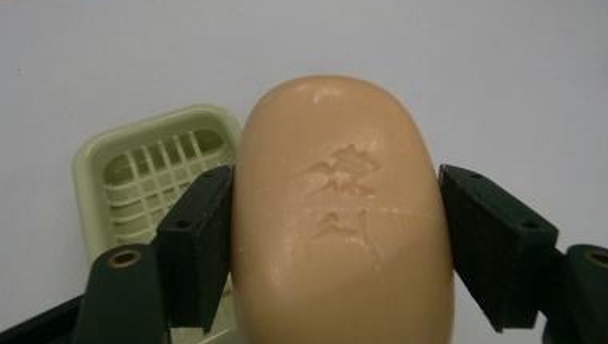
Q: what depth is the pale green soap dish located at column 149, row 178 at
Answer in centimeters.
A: 18.9 cm.
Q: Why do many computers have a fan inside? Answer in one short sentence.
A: The fan moves air to keep the parts from overheating.
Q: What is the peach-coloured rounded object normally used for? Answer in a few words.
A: washing hands or body
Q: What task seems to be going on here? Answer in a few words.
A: gripping a bar of soap
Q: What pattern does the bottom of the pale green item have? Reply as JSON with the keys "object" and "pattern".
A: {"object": "pale green dish", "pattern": "grid of slats with openings"}
